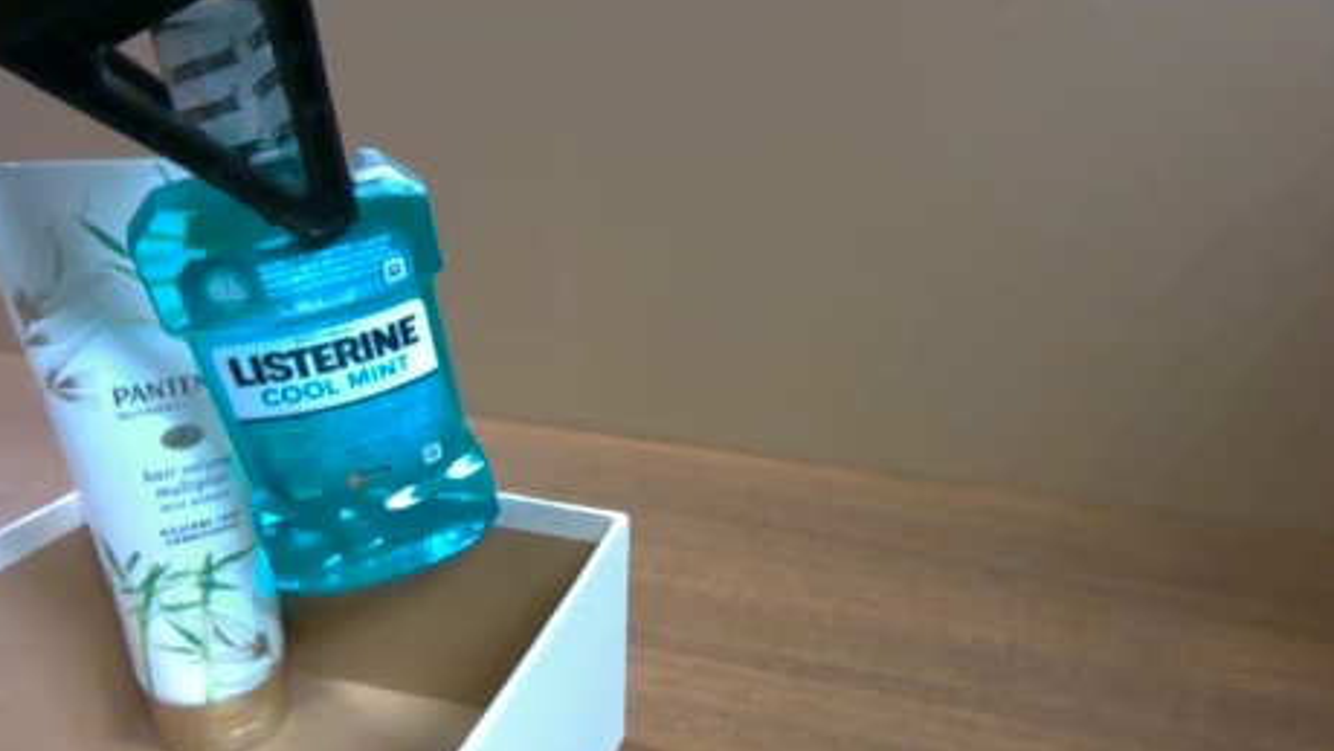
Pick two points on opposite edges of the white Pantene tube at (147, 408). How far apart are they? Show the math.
Real size ≈ 21.0 cm
Edge pixels: (56, 164), (269, 735)
Size in pixels = √((269 - 56)² + (735 - 164)²) = 609 px
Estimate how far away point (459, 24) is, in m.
0.555
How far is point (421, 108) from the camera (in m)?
0.581
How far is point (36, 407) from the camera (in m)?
0.623
